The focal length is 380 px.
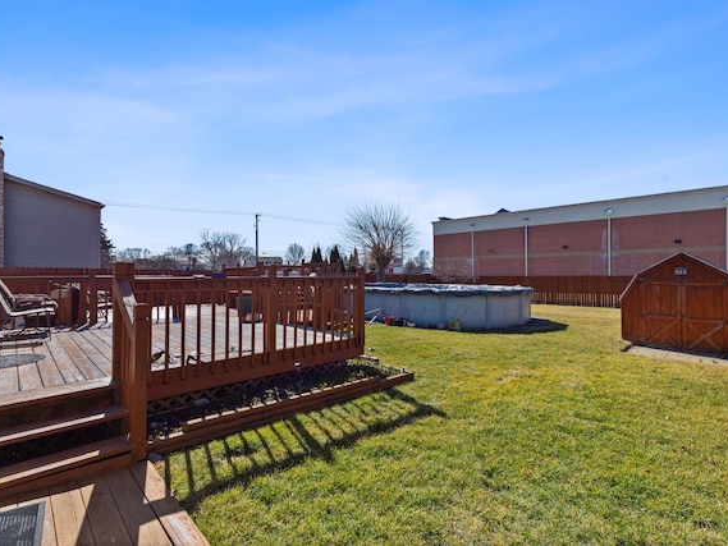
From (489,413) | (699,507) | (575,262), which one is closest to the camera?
(699,507)

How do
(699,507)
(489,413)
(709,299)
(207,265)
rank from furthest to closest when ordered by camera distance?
(207,265) → (709,299) → (489,413) → (699,507)

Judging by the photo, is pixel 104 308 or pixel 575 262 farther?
pixel 575 262

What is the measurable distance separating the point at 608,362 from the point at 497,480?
16.4 feet

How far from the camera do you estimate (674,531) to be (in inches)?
86.3

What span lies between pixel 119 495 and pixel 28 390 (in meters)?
1.39

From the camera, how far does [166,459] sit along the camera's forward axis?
306cm

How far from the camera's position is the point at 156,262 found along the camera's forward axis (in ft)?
127

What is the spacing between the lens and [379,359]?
21.1 ft

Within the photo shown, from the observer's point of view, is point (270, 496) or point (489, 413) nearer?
point (270, 496)

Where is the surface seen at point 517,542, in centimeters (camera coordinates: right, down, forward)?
(86, 150, 211)

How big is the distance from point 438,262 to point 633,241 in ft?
44.8

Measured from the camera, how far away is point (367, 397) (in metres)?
4.65

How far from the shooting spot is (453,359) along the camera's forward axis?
262 inches

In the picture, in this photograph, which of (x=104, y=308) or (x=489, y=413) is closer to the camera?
(x=489, y=413)

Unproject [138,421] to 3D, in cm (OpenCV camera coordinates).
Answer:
(-173, 115, 302)

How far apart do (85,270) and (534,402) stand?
16375 mm

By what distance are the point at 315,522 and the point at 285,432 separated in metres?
1.36

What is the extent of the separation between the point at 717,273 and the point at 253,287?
9.09m

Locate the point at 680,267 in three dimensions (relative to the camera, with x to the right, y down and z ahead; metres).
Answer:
(6.82, -0.11, 8.10)

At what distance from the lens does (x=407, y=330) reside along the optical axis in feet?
34.1

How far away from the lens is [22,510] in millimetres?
2314

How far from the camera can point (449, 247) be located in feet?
112
